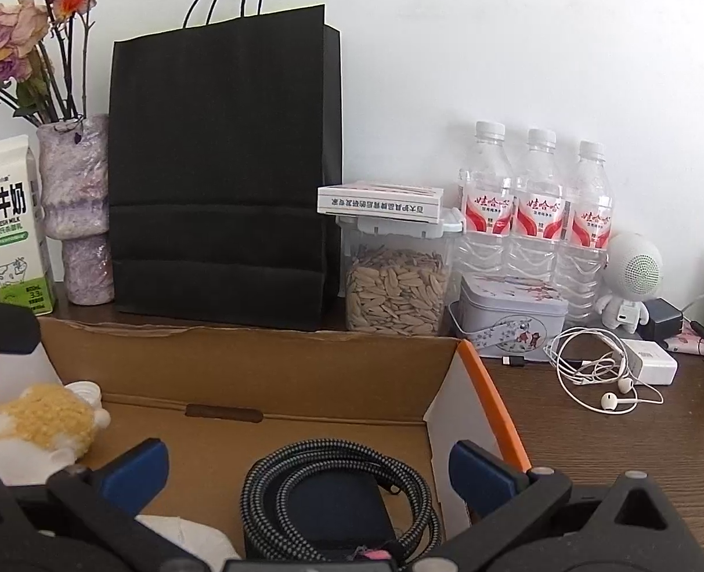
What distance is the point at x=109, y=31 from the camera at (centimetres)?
45.7 centimetres.
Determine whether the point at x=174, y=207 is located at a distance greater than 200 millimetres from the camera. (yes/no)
Yes.
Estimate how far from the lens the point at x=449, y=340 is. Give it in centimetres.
27.0 centimetres.
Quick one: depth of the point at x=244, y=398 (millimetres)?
288 millimetres.
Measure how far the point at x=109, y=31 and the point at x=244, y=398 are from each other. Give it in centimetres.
54.0 centimetres.
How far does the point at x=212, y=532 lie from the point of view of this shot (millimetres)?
162 millimetres.
